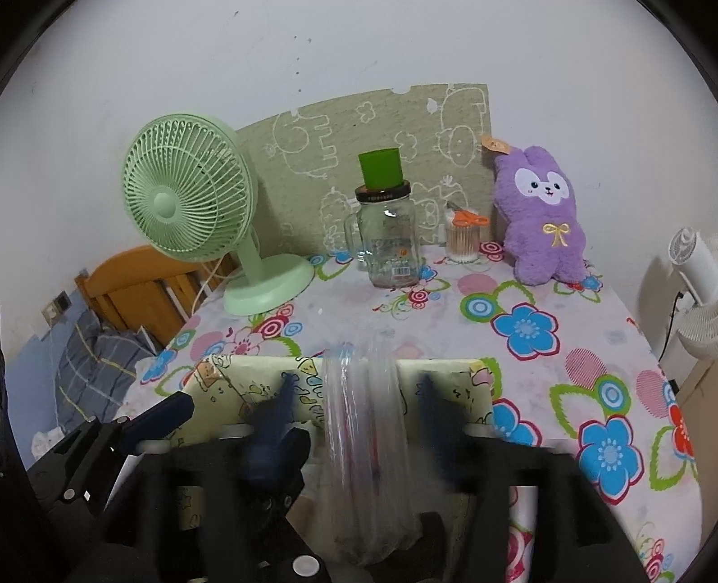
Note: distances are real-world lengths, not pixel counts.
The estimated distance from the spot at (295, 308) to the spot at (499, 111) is 17.9 inches.
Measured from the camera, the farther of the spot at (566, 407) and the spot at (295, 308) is the spot at (295, 308).
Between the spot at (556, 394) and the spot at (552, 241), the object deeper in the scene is the spot at (552, 241).
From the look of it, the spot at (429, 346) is 11.2 inches from the camera.
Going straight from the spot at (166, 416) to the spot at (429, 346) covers 9.9 inches.
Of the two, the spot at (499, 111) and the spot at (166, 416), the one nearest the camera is the spot at (166, 416).
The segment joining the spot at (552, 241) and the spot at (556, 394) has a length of 8.2 inches.
